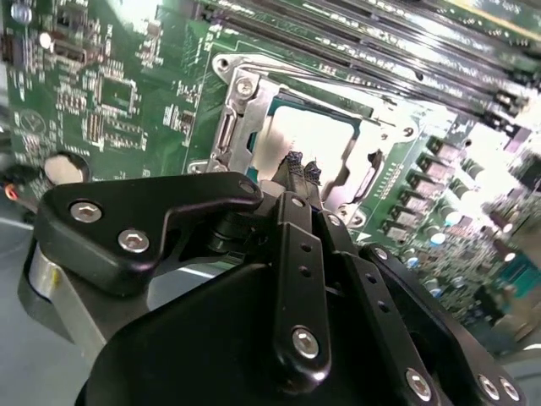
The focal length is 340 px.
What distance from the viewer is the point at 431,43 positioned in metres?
0.14

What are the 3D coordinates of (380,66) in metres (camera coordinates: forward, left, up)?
(0.147, -0.049, 0.060)

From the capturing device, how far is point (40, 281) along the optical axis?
7.4cm

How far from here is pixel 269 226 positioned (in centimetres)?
11.2

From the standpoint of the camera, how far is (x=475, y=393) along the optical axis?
7.5 centimetres

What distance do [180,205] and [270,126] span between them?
0.269 ft

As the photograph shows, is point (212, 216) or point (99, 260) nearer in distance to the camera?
point (99, 260)

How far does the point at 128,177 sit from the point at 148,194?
10.6 centimetres

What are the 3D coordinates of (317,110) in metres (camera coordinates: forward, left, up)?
(0.156, -0.022, 0.042)

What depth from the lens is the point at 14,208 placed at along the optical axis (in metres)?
0.20

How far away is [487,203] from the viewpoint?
0.18 m

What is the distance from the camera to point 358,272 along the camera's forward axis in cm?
9.3

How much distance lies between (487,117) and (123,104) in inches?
6.80

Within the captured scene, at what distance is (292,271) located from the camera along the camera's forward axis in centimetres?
8.0

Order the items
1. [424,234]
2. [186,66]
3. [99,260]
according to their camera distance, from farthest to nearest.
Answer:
[424,234]
[186,66]
[99,260]

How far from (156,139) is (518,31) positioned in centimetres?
16.9

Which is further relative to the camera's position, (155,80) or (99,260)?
(155,80)

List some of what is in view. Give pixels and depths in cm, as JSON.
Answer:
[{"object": "cpu cover", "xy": [236, 118], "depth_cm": 15.9}]
